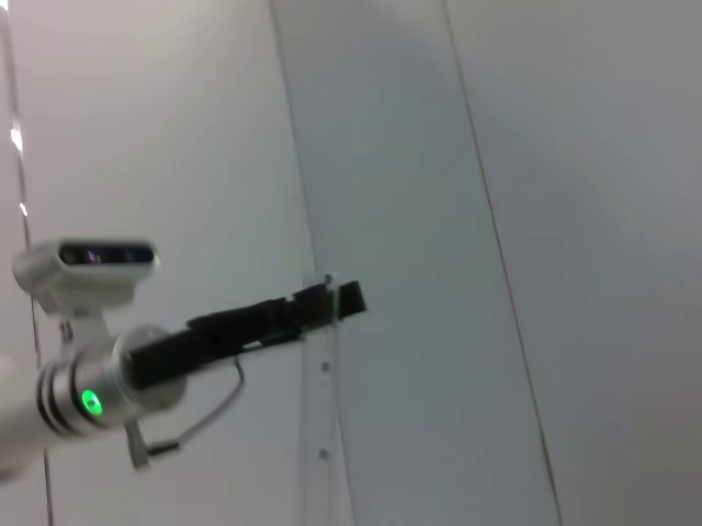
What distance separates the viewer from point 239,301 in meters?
0.964

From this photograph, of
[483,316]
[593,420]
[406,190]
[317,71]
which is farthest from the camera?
[317,71]

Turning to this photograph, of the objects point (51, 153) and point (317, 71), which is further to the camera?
point (317, 71)

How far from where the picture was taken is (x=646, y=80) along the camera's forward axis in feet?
1.891

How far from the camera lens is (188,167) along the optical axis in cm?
97.0

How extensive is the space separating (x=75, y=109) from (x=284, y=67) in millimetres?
357

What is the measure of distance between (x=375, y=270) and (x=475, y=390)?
0.236 metres

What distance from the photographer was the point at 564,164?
65.0 centimetres

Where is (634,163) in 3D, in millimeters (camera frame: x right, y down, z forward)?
(243, -89, 588)

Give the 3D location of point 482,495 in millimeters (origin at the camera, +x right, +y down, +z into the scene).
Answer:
(140, 261, 755)

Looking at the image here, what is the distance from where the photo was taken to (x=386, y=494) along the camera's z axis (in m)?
0.908

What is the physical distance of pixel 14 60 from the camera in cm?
85.8

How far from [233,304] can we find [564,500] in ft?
1.692

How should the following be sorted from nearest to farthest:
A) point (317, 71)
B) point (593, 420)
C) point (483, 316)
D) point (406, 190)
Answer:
1. point (593, 420)
2. point (483, 316)
3. point (406, 190)
4. point (317, 71)

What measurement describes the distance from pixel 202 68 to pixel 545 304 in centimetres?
64.7

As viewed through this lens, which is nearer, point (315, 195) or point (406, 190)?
point (406, 190)

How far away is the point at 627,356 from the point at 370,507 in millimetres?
486

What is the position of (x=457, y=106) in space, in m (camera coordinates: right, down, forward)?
(0.116, -0.184, 0.773)

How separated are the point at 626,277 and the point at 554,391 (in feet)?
0.465

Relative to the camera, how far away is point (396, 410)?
0.886 m

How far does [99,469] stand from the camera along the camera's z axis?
81.0 cm

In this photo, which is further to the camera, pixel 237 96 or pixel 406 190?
pixel 237 96

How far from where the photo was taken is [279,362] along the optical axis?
0.975 m
